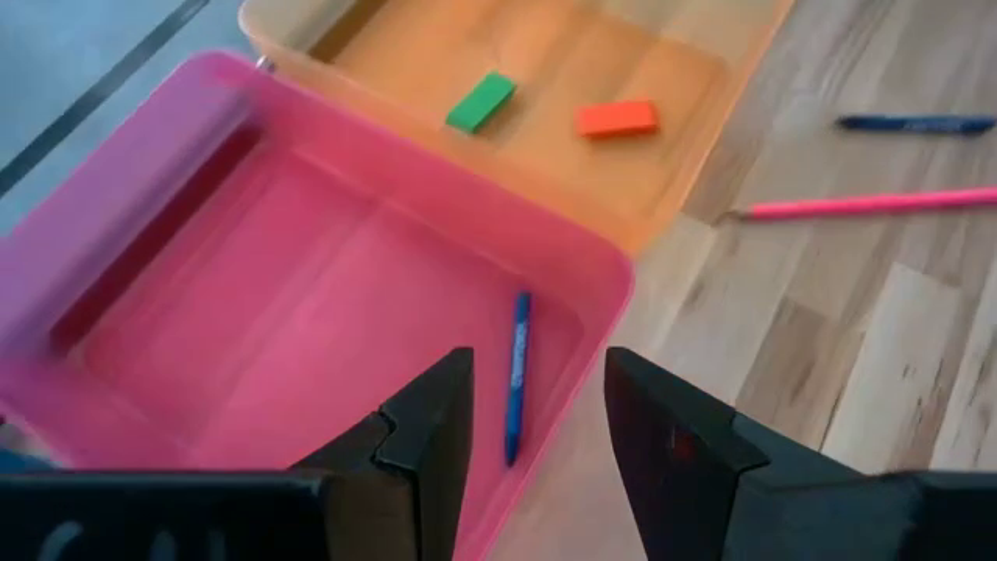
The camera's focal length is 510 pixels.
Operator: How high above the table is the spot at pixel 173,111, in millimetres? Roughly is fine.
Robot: 54mm
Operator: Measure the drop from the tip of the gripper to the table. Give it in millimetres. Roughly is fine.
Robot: 149mm
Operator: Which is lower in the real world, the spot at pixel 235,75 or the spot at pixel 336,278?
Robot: the spot at pixel 336,278
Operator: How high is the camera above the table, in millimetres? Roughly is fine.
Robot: 258mm
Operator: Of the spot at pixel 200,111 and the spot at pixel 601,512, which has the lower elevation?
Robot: the spot at pixel 601,512
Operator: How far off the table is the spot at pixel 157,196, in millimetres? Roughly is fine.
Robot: 25mm
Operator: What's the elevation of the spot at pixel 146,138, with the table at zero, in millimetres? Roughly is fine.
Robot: 54mm
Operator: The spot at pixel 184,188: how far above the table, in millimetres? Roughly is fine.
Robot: 17mm
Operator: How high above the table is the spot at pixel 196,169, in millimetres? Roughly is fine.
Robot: 19mm
